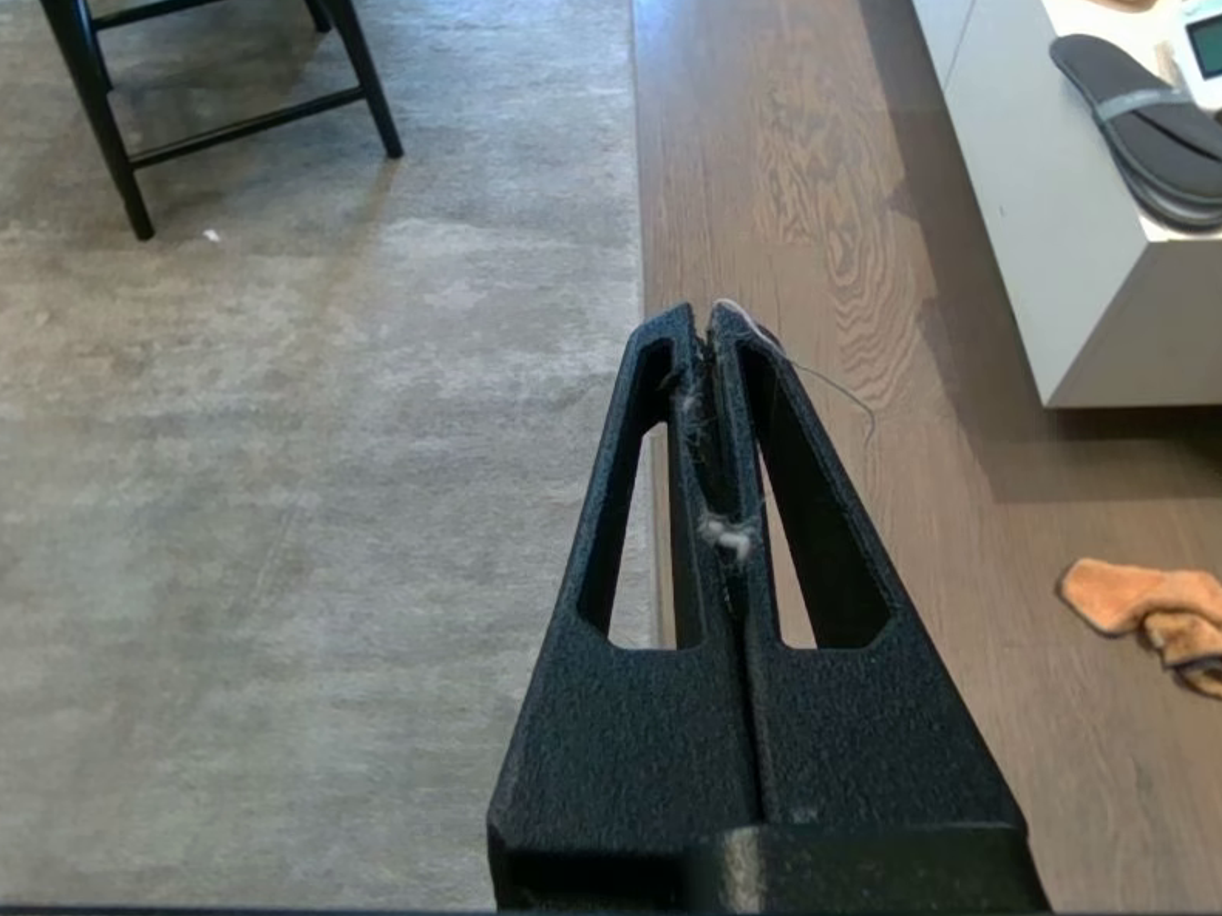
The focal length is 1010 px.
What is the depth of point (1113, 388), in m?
1.170
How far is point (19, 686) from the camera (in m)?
1.127
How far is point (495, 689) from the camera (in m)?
1.122
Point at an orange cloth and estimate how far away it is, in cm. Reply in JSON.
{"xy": [1179, 604], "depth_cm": 113.6}
